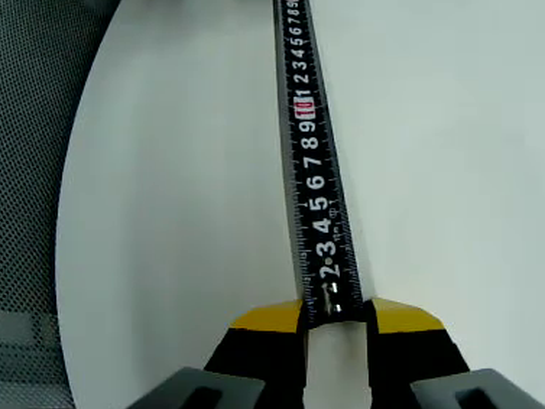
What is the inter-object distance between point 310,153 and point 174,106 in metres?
0.097

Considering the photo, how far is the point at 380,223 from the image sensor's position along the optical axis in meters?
0.133

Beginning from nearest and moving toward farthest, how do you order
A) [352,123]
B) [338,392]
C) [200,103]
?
1. [338,392]
2. [352,123]
3. [200,103]

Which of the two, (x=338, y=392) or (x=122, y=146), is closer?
(x=338, y=392)

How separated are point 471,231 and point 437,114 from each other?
64mm

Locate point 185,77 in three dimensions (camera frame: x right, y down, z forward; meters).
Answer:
(-0.059, -0.079, 0.181)

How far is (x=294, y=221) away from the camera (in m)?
0.140

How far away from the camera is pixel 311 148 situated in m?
0.134

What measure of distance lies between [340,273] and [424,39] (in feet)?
0.486

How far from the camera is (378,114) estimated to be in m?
0.146

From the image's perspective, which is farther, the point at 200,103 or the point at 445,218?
the point at 200,103

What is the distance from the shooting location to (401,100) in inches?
5.72

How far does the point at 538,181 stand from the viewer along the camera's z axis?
0.382ft

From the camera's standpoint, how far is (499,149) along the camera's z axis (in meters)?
0.126

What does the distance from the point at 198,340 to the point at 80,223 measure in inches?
4.17

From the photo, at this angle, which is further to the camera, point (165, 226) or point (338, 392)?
point (165, 226)

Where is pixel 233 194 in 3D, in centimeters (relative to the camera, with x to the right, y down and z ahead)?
(-1.9, -0.5, 15.2)

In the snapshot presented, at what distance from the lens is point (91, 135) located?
0.617 feet

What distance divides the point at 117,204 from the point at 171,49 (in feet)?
0.372

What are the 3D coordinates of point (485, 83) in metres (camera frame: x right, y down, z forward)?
(0.122, -0.068, 0.136)

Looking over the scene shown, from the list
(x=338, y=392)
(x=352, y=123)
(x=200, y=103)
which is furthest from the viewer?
(x=200, y=103)

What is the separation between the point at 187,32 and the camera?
0.195m

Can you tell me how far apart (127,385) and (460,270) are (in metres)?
0.184
